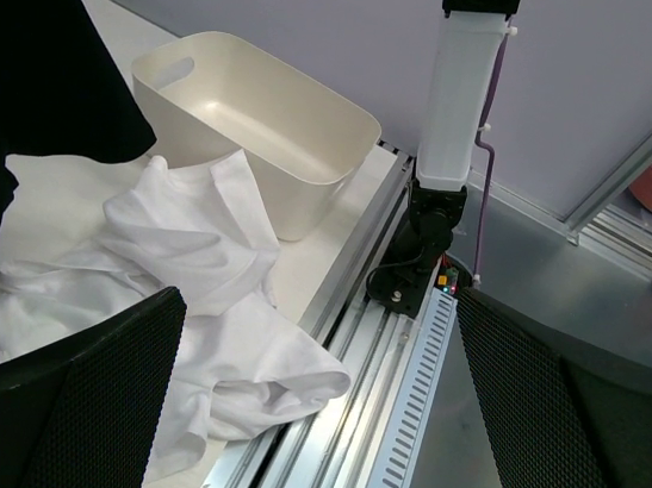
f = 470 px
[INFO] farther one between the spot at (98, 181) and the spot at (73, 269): The spot at (98, 181)
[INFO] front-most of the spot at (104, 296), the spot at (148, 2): The spot at (104, 296)
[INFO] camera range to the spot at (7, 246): 18.7 inches
